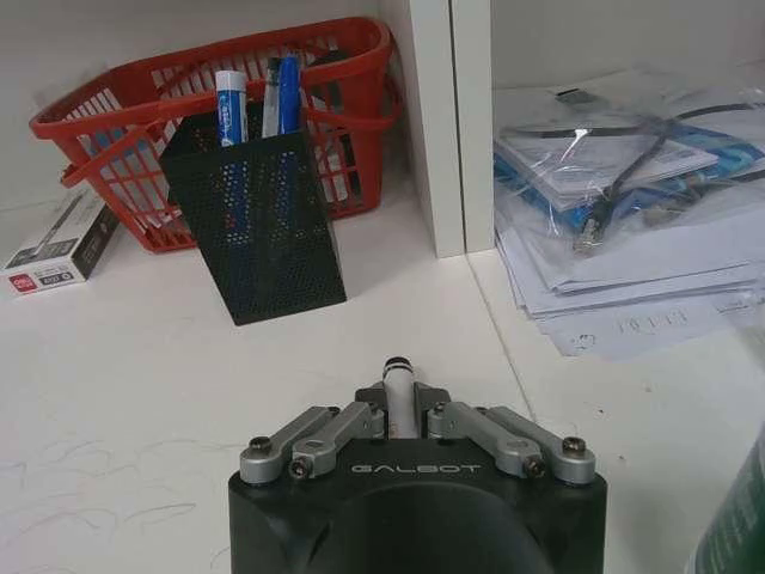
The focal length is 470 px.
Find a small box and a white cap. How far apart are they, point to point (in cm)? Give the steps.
Small box: pixel (60, 256), depth ≈ 35.2 cm
White cap: pixel (227, 78), depth ≈ 25.6 cm
Difference across the image ≈ 18.2 cm
Depth difference = 35.2 − 25.6 = 9.6 cm
Total distance = √(difference across the image² + depth difference²) = √(18.2² + 9.6²) = 20.6 cm
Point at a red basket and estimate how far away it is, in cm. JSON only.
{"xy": [112, 126], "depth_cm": 28.8}
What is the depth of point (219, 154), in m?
0.224
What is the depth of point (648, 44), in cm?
45.7
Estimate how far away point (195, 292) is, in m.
0.327
